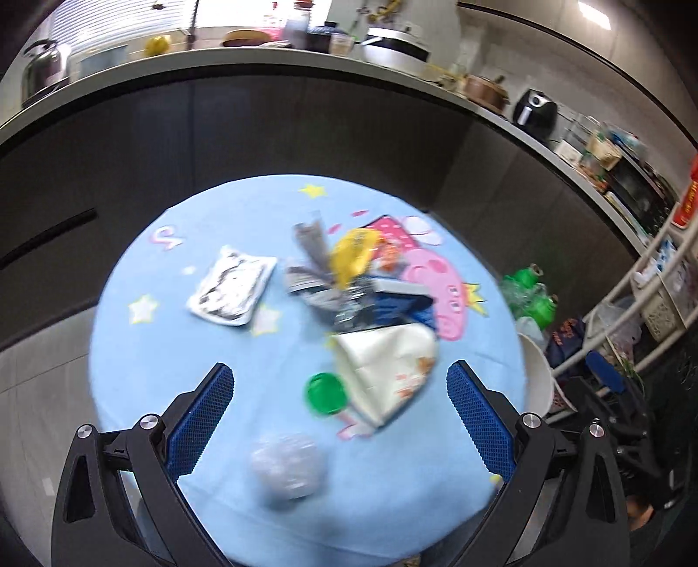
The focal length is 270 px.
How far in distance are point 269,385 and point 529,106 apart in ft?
5.554

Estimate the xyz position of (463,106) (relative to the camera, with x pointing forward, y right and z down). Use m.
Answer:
(1.008, 0.605, -0.939)

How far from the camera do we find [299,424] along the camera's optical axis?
207 millimetres

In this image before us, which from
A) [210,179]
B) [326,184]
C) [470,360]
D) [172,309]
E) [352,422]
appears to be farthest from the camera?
[210,179]

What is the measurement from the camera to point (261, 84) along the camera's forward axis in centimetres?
55.8

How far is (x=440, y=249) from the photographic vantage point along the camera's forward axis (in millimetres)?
412

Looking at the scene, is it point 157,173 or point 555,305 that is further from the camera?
point 555,305

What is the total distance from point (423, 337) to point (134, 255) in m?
0.352

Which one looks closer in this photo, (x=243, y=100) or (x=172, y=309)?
(x=172, y=309)

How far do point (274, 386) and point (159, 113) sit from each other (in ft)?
2.372

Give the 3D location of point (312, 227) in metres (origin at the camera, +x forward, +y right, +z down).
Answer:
(0.260, -0.030, -0.065)

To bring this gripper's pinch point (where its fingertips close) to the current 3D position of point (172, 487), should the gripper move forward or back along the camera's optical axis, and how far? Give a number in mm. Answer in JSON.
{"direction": "back", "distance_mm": 89}

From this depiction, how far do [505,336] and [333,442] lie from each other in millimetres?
274

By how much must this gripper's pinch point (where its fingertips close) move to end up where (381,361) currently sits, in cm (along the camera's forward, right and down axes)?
(8.5, 3.3, 2.2)

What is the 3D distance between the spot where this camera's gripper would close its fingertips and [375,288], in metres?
0.107

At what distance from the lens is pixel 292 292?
0.293 meters

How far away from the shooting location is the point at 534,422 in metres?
0.061

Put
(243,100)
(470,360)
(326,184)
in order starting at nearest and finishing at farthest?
(470,360) < (326,184) < (243,100)

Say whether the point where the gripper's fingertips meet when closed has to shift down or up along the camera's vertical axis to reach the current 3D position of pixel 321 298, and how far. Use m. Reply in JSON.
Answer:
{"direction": "up", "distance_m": 0.030}

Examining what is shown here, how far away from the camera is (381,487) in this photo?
7.18 inches

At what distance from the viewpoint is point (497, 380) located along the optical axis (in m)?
0.277

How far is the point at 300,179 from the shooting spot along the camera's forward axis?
0.449 meters

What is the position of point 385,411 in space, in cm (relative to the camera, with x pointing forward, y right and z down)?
(20.2, 3.5, 9.7)

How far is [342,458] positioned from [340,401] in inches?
2.08

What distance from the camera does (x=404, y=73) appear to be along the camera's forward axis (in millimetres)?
873

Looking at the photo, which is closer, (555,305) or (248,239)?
(248,239)

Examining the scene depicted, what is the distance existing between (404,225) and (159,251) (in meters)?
0.370
